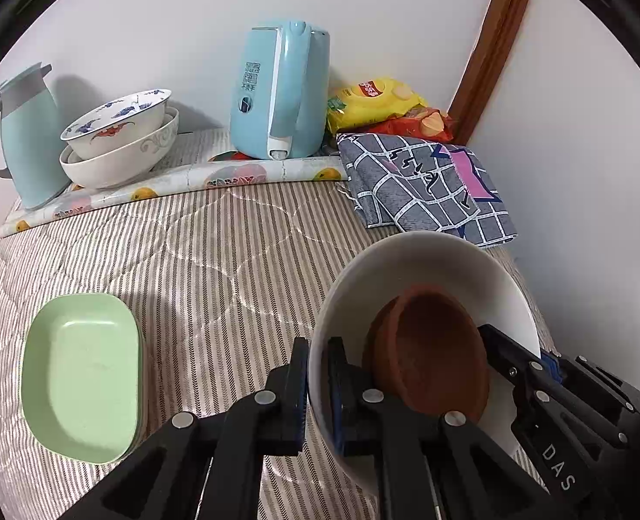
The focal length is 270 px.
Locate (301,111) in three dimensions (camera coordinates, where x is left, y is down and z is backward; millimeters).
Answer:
(24, -196, -311)

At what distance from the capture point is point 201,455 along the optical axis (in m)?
0.056

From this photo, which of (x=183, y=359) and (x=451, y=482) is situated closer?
(x=451, y=482)

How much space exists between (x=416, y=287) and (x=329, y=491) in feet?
0.574

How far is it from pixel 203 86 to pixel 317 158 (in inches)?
10.16

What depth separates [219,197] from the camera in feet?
1.032

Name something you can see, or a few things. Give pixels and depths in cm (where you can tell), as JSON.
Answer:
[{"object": "pale green rectangular plastic dish", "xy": [80, 375]}, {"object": "fruit-printed mat", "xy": [234, 178], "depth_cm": 31.2}, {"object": "striped quilted bed", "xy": [217, 258], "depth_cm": 26.1}, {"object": "yellow crisp bag", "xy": [373, 102], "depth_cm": 38.2}, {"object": "light blue electric kettle", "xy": [280, 91], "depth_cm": 23.9}, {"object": "grey lid", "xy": [30, 75]}]

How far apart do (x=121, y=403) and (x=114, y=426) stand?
2.3cm

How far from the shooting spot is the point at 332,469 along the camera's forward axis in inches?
6.35

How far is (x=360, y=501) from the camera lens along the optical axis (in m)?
0.146

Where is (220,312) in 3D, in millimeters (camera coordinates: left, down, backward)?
(90, 47, -227)

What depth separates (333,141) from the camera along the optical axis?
40.2 cm

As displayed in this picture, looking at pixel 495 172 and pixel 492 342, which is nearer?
pixel 492 342

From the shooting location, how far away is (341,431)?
0.212ft

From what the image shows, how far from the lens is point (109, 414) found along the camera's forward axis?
0.453ft

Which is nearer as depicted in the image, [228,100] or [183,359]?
[183,359]

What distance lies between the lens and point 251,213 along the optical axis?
30.6cm

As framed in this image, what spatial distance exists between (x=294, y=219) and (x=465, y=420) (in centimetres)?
28.1
